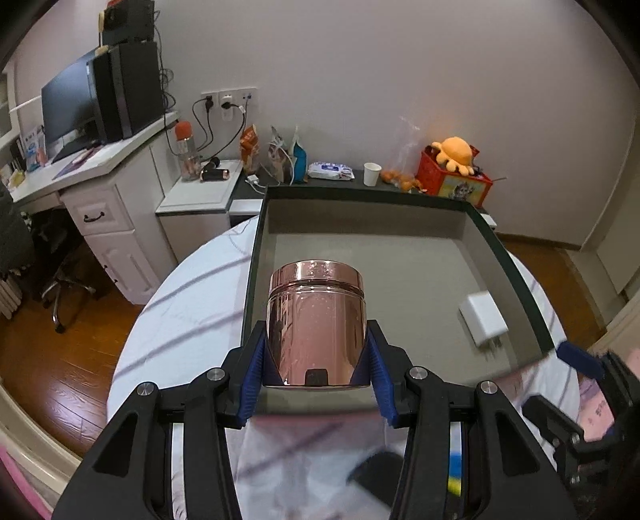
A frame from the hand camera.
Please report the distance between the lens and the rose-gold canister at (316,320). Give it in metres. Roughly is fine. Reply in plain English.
From the viewpoint of this photo, the rose-gold canister at (316,320) is 0.09 m away.
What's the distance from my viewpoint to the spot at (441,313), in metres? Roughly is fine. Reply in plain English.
The depth of the spot at (441,313) is 0.23 m.
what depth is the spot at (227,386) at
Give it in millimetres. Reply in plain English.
Measured from the camera, the spot at (227,386) is 72 mm away.
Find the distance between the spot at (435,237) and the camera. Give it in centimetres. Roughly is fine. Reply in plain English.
Looking through the camera, the spot at (435,237) is about 32 cm away.
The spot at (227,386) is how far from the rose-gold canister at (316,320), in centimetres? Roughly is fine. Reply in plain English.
The rose-gold canister at (316,320) and the spot at (227,386) are 4 cm apart.
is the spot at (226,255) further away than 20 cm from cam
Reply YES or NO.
YES
